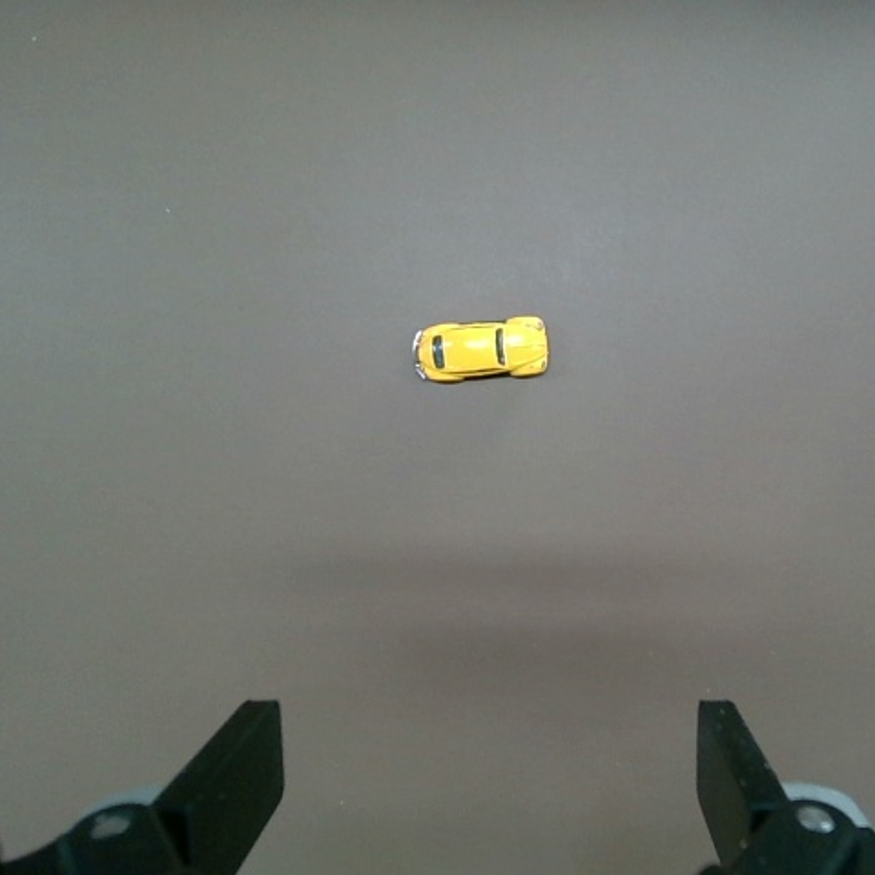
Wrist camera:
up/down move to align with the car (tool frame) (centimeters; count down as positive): -10.2
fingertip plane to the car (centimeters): 42.0
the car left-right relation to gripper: left
